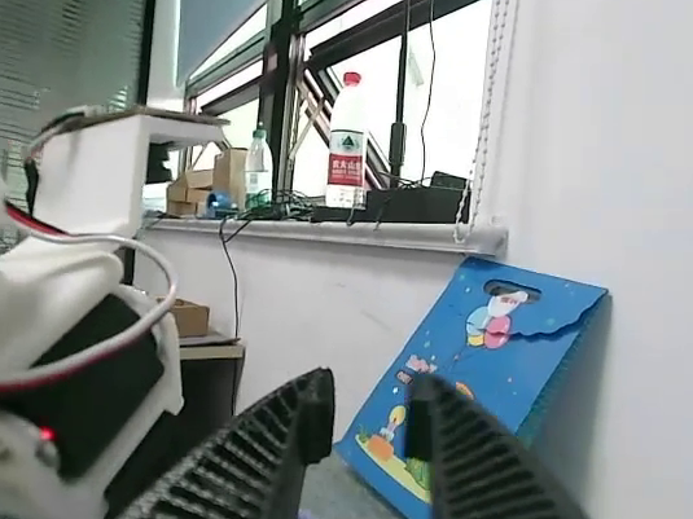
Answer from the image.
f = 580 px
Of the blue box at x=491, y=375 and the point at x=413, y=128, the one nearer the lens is the blue box at x=491, y=375.
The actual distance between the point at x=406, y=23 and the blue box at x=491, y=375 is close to 0.76 m.
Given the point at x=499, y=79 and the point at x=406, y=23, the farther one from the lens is the point at x=406, y=23.
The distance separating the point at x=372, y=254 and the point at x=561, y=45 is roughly 0.38 m.
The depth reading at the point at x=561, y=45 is 0.59 m.
